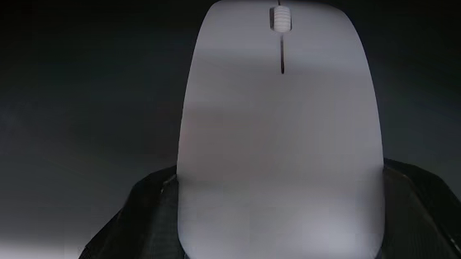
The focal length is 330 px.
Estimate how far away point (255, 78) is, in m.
0.099
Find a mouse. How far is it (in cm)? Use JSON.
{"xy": [279, 167], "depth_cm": 8.5}
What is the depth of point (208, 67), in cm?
10.2
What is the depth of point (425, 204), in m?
0.067
